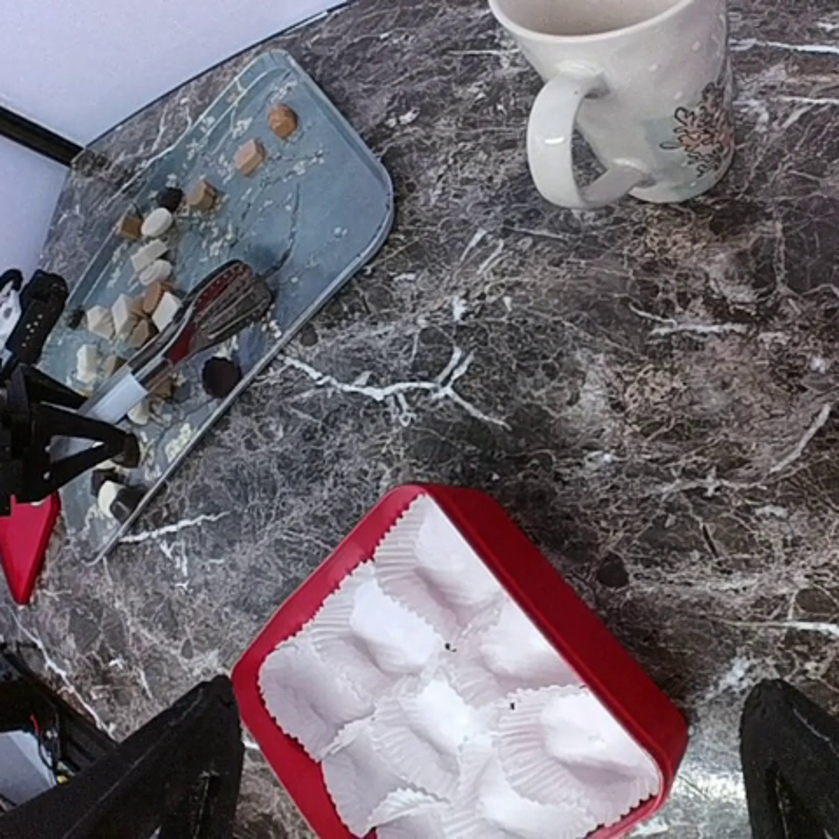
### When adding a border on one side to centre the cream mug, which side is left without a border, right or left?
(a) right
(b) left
b

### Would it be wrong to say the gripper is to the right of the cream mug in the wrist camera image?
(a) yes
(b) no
a

